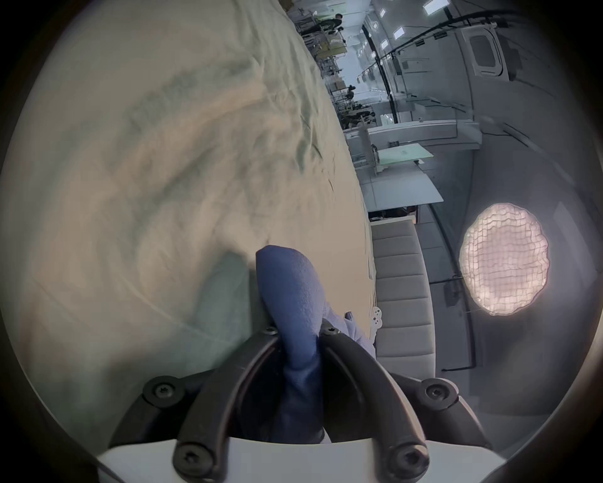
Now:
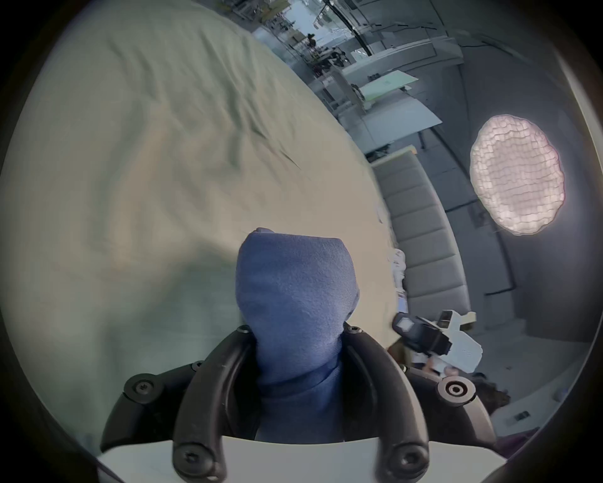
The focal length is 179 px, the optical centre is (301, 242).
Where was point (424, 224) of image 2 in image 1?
[407, 289]
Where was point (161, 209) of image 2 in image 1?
[197, 130]
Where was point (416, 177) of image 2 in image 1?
[409, 244]
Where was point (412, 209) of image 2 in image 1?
[399, 273]
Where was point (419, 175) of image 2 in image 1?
[412, 243]
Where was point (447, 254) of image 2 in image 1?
[423, 322]
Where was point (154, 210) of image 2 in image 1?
[190, 126]
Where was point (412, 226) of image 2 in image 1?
[395, 289]
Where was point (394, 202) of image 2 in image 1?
[382, 263]
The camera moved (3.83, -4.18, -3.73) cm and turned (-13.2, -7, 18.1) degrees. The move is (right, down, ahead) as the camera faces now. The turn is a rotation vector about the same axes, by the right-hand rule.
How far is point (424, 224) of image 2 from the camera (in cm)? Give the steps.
Match in image 1: (407, 289)
Lens distortion: too large to triangulate
Depth by eye ~ 87.9 cm
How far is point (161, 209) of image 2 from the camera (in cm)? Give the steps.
Match in image 1: (197, 130)
Lens distortion: too large to triangulate
Depth by eye ~ 11.9 cm
